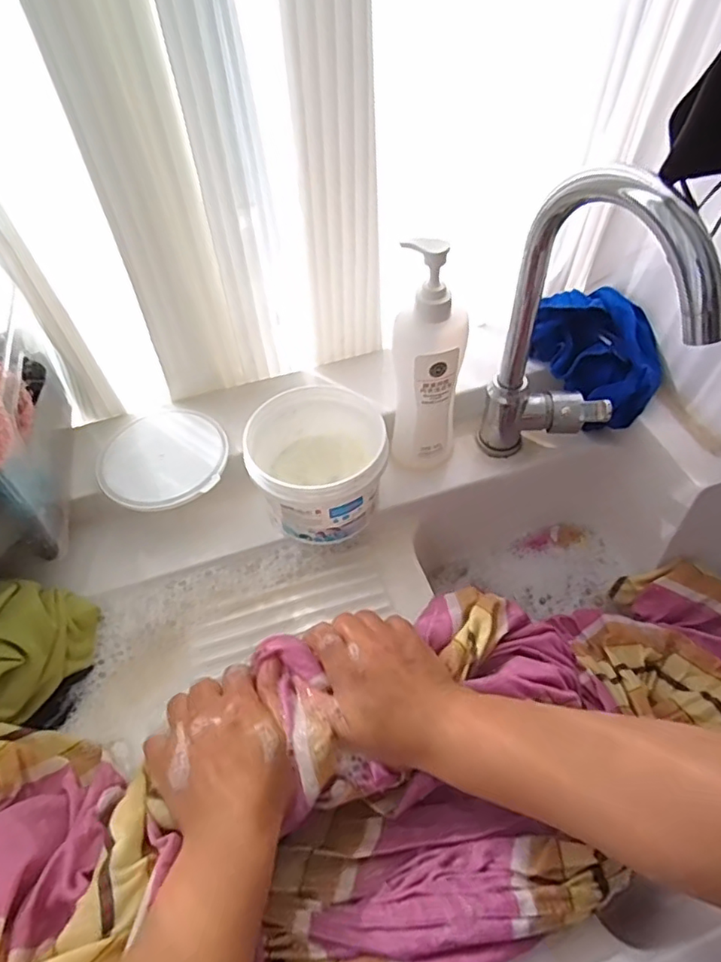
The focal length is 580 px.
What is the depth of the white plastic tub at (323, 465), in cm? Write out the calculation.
Endpoints: (314, 385), (314, 544)
True size ≈ 15.2 cm
Apparent size = 544 - 385 = 159 px
Distance = focal length * true size / apparent size = 580 * 15.2 / 159 = 55.4 cm
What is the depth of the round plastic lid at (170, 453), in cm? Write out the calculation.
Endpoints: (99, 459), (228, 459)
True size ≈ 13.0 cm
Apparent size = 228 - 99 = 129 px
Distance = focal length * true size / apparent size = 580 * 13.0 / 129 = 58.4 cm
